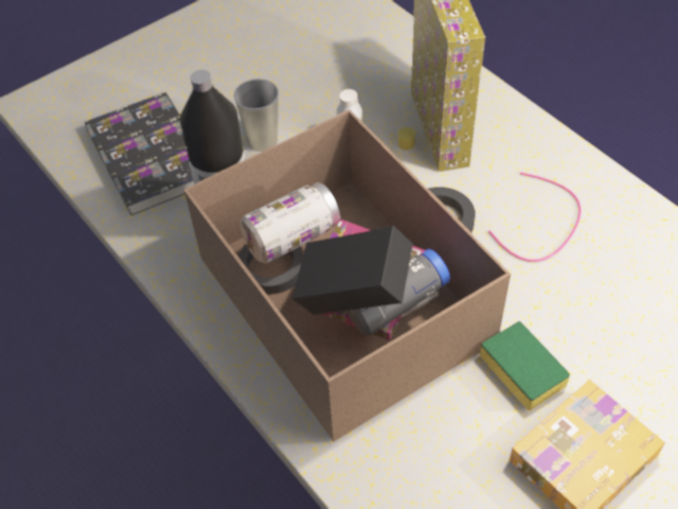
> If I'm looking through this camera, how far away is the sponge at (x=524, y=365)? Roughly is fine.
1.3 m
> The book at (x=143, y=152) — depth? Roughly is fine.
1.6 m
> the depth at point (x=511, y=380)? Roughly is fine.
1.3 m
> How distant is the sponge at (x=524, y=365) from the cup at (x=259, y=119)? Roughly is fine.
0.6 m
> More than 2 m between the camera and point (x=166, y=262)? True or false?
False
